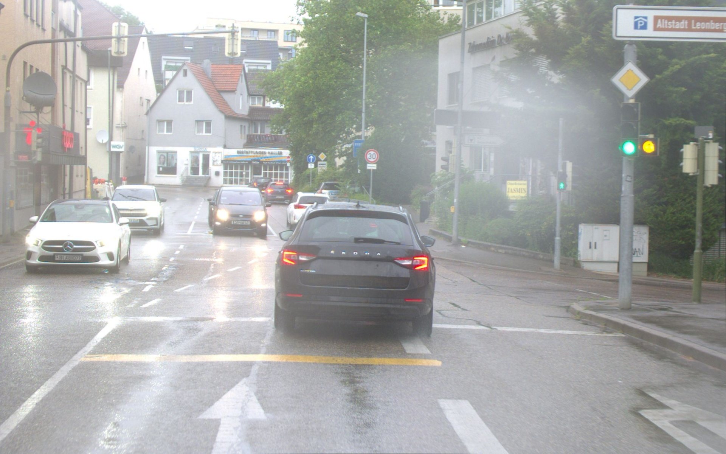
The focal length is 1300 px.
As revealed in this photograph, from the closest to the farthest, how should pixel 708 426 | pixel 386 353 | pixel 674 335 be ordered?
pixel 708 426
pixel 386 353
pixel 674 335

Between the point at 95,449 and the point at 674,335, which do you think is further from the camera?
the point at 674,335

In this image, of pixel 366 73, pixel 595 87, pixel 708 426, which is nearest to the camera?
pixel 708 426

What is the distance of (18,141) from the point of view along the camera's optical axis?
4129 cm

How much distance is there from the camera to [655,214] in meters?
38.3

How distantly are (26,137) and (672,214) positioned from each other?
20251 millimetres

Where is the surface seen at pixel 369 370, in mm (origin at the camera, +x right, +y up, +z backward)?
(93, -1472, -13012)

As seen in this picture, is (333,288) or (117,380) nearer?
(117,380)

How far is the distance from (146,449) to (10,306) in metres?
10.4

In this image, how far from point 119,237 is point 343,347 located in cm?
1308

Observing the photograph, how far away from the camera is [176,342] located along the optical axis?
1363 centimetres

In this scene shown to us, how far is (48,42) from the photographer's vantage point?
45893mm

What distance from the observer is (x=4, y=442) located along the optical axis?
7.98m

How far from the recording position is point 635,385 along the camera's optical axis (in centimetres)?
1134

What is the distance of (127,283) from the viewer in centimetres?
2213

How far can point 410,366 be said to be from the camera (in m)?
12.1

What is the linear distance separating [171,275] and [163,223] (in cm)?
1894

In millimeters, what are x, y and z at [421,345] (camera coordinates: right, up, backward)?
(643, -1300, -13786)

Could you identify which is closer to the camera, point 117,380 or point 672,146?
point 117,380

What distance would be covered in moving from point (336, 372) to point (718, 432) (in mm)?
3499

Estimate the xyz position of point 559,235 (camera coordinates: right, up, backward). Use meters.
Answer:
(6.45, -0.42, -41.97)

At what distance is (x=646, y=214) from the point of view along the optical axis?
38.4 m

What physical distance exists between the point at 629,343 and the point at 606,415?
571 centimetres
